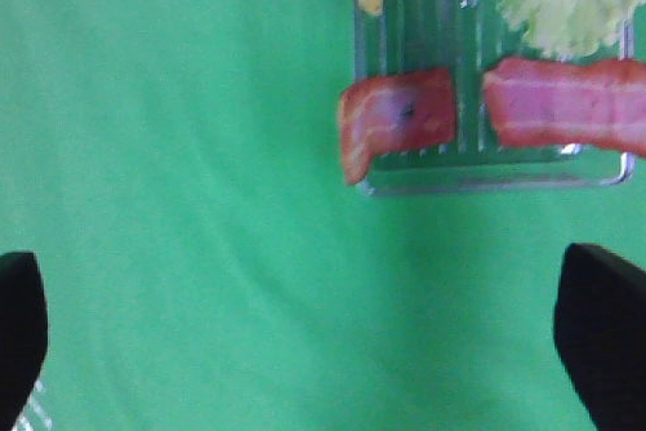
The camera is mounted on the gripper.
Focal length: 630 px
**Question:** Measure the gap from the fingertips to the tray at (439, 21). [millimetres]
**Answer:** 268 mm

